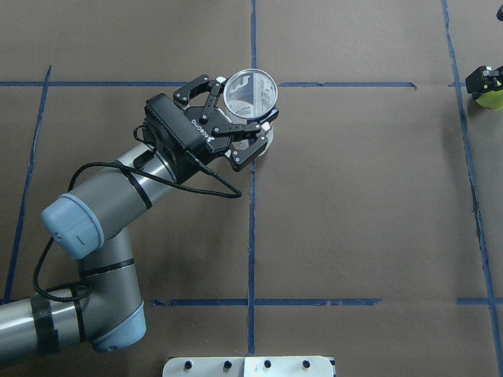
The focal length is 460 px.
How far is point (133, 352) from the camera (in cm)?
72.8
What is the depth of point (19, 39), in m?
0.931
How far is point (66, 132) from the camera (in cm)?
85.8
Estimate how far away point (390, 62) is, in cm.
92.1
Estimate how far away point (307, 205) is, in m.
0.813
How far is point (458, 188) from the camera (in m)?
0.825
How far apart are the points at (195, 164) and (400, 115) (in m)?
0.454
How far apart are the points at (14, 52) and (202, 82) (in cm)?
50.0
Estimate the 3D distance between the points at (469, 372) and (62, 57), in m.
0.912
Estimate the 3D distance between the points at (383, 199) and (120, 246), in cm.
45.1
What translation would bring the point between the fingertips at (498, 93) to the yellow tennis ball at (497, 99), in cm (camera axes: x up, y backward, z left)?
-1.3, 1.5, 1.0
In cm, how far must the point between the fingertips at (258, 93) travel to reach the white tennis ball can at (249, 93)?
6.7
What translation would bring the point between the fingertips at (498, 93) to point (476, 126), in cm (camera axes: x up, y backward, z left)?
-6.0, -1.8, 3.2
